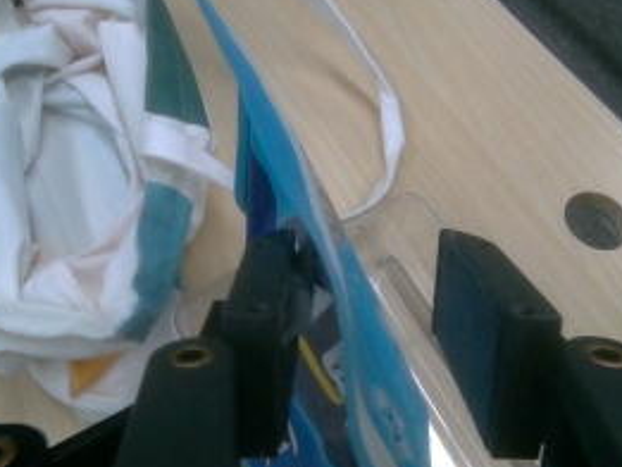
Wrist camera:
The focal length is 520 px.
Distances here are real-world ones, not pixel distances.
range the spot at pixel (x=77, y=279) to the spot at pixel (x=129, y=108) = 0.131 meters.
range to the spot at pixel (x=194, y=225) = 0.332 meters.
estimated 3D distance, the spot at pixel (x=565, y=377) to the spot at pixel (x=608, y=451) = 0.013 meters.
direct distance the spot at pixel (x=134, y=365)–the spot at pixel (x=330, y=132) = 0.228 meters.
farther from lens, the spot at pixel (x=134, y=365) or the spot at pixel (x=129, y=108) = The spot at pixel (x=129, y=108).
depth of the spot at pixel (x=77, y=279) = 0.305 meters.
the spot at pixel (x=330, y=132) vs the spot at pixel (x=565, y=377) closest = The spot at pixel (x=565, y=377).
